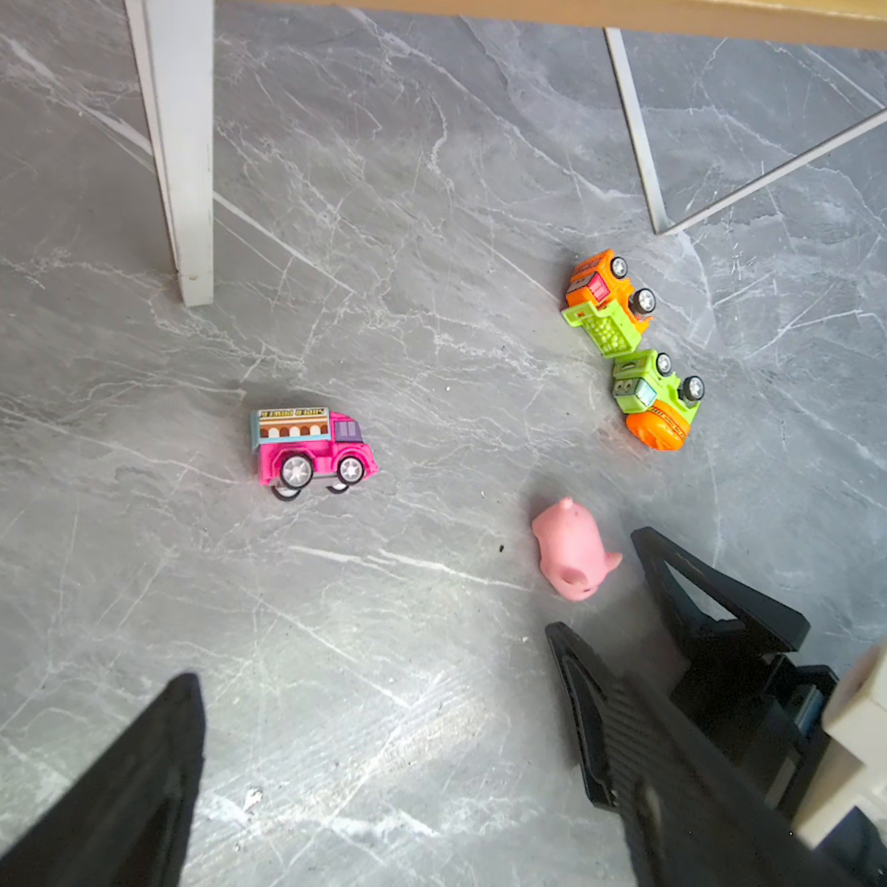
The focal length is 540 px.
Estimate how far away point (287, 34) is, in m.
0.271
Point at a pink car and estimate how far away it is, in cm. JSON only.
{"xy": [309, 443], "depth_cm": 22.0}
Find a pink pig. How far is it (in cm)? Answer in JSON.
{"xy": [577, 563], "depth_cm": 25.8}
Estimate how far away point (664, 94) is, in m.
0.365
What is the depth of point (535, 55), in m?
0.328
